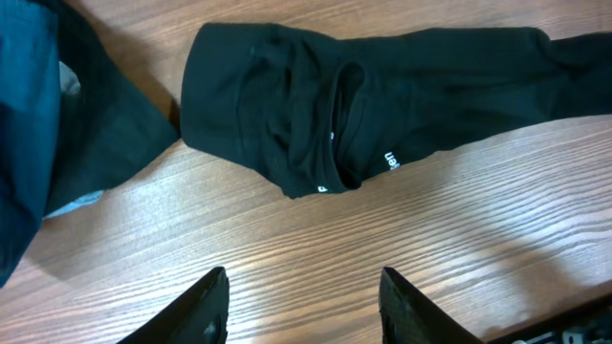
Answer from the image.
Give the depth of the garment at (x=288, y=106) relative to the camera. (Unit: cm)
Its depth is about 32.2 centimetres.

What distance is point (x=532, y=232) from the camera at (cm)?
Somewhere near 40.3 centimetres.

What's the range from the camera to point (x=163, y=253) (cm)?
It's roughly 34.5 centimetres from the lens.

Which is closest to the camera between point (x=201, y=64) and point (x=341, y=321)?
Point (x=201, y=64) is the nearer one.

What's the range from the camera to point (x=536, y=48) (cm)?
Close to 36.9 centimetres.

